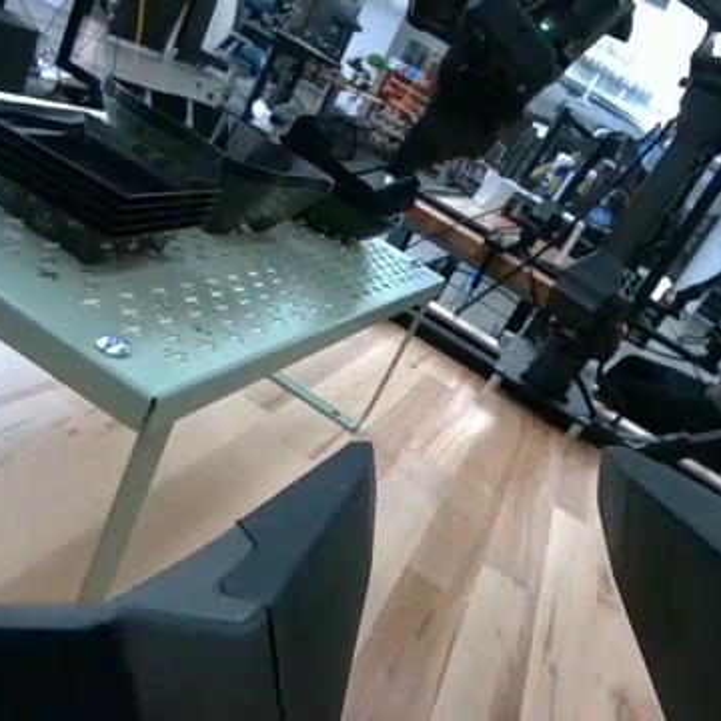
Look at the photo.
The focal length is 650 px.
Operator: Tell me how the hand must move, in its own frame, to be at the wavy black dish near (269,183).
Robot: 9.3 cm left, 3.2 cm up and 22.5 cm forward
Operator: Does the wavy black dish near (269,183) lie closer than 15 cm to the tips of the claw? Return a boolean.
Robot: false
